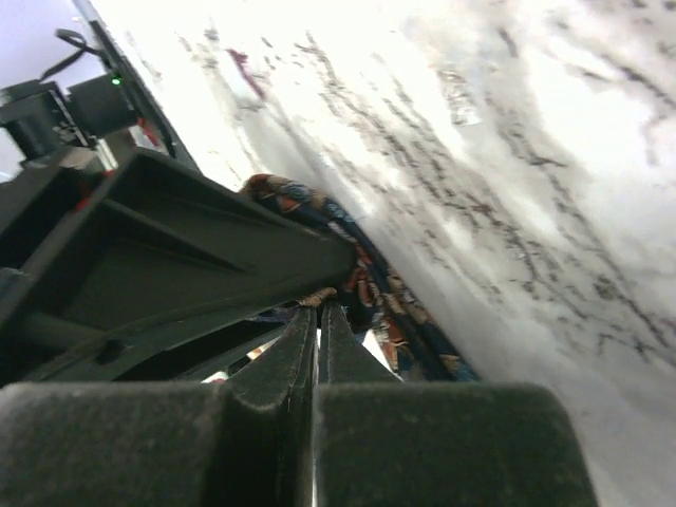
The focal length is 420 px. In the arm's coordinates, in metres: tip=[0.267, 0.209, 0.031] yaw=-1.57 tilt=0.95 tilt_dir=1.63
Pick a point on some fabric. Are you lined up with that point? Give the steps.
Fabric: pixel (378, 303)
Spot straight below the gripper: (374, 278)
Gap right in the picture ≈ 0.011 m
Gap up in the picture ≈ 0.005 m (measured parallel to the ground, though from here the point appears below the landing spot)
Picture right, in the arm's axes = (cos(yaw), sin(yaw)) = (cos(-1.57), sin(-1.57)) = (0.001, -1.000)
Picture up, in the arm's axes = (-sin(yaw), cos(yaw)) = (1.000, 0.001)
Move = gap right * picture right + gap up * picture up = 0.011 * (0.001, -1.000) + 0.005 * (1.000, 0.001) = (0.005, -0.011) m
New position = tip + move = (0.267, 0.209) + (0.005, -0.011) = (0.272, 0.198) m
Distance to move = sqrt(0.005^2 + (-0.011)^2) = 0.012 m
Lined up (within 0.02 m)? 0.012 < 0.02, so yes
